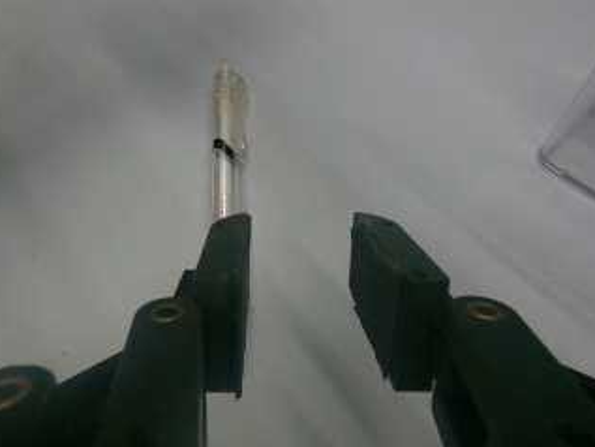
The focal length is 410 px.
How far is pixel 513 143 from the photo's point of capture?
170 mm

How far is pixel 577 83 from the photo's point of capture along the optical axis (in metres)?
0.18

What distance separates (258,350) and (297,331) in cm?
1.5

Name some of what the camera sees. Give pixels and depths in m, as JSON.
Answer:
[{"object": "pen", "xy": [229, 147], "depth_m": 0.176}]

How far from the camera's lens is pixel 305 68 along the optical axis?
0.668 feet

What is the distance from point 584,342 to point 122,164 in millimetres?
187

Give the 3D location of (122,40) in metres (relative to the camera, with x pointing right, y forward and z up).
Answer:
(-0.102, 0.230, 0.107)

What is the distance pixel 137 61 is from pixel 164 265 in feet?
0.42

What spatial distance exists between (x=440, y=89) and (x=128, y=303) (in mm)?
161

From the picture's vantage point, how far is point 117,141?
19.0cm

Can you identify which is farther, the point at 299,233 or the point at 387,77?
the point at 387,77

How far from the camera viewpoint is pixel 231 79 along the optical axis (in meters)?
0.20

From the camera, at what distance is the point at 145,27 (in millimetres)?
234

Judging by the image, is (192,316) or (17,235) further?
(17,235)

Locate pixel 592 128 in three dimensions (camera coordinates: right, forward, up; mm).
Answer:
(115, 170, 37)

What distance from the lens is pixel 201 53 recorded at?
0.22 metres

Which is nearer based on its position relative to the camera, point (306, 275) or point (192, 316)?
point (192, 316)

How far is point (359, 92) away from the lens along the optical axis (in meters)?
0.19
